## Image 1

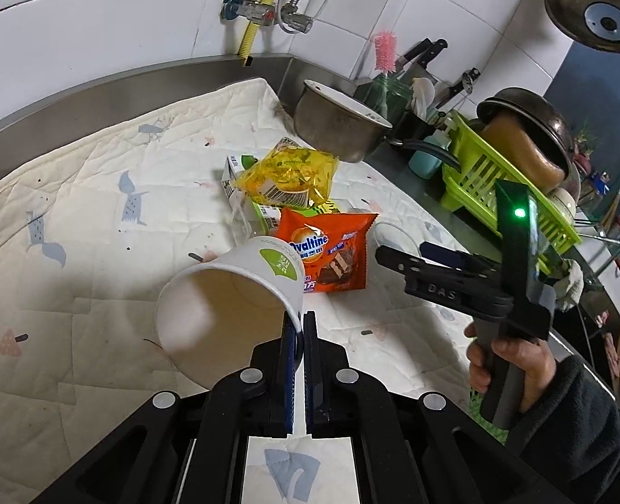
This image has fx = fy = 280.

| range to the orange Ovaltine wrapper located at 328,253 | 24.5 cm |
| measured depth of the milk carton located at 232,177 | 29.1 cm |
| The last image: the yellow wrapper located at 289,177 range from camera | 23.7 cm |
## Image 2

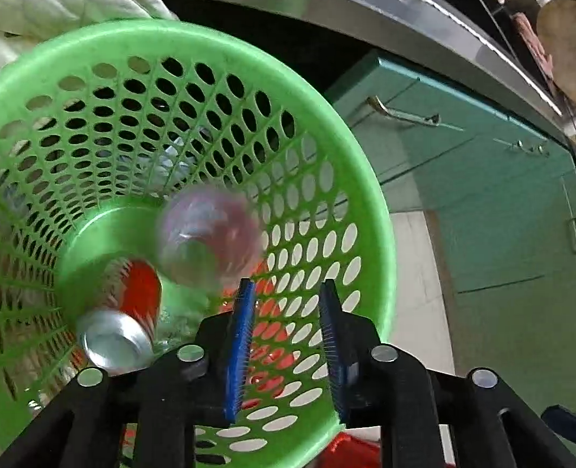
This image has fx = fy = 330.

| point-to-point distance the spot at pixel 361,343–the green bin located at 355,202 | 14.9 cm |
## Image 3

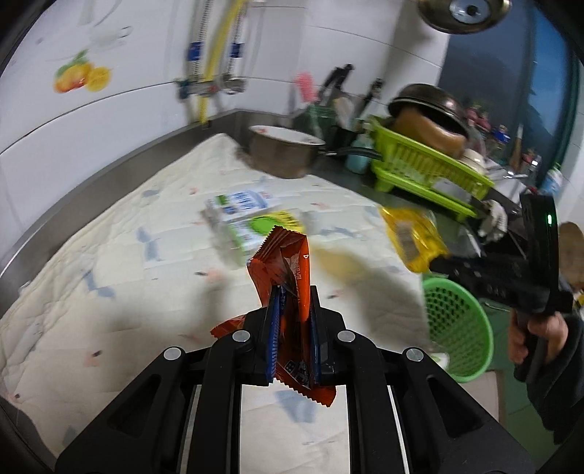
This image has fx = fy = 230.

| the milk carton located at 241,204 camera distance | 34.3 cm |
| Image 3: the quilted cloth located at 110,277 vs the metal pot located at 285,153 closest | the quilted cloth |
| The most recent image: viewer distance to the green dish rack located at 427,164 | 51.1 cm |
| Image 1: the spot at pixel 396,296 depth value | 31.4 cm |
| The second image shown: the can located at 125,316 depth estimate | 23.1 cm |
